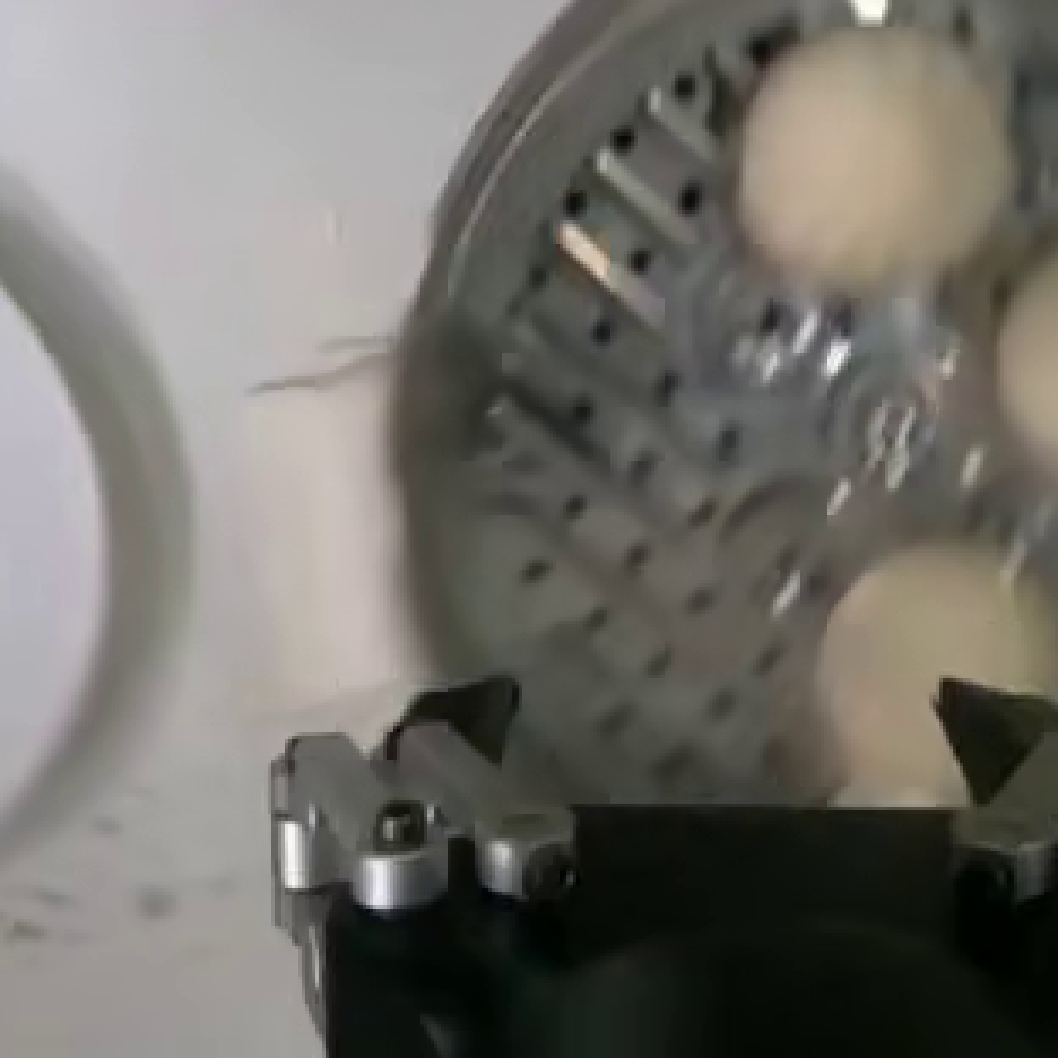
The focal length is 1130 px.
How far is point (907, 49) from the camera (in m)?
0.299
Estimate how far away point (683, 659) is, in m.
0.355
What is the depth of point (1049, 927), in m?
0.144
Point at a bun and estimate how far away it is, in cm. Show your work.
Position in the image: (879, 157)
Opposite edges: (740, 161), (1012, 161)
Apparent span = 1012 − 740 = 272 px
True span ≈ 7.5 cm
Depth = focal length × true span ÷ apparent span = 1130 × 7.5 ÷ 272 = 31.2 cm
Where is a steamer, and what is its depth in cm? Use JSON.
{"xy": [632, 388], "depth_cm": 33.7}
